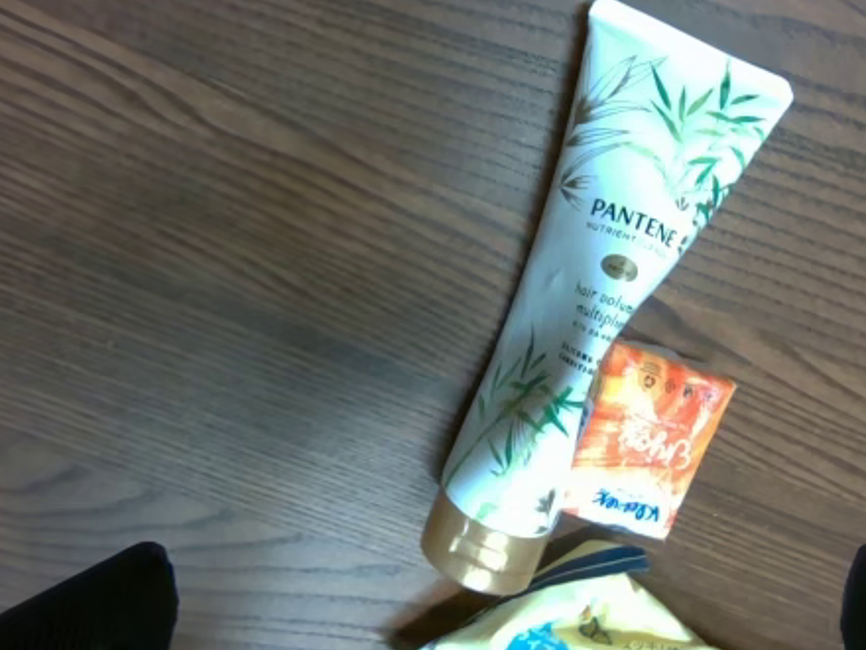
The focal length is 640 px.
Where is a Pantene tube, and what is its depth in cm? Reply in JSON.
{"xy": [678, 109], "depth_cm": 21.2}
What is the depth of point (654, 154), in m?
0.210
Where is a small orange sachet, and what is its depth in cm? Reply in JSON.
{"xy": [656, 402], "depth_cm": 24.7}
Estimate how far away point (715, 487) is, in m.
0.297
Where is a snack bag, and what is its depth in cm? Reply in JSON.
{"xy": [581, 645], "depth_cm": 28.7}
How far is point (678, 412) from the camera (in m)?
0.249
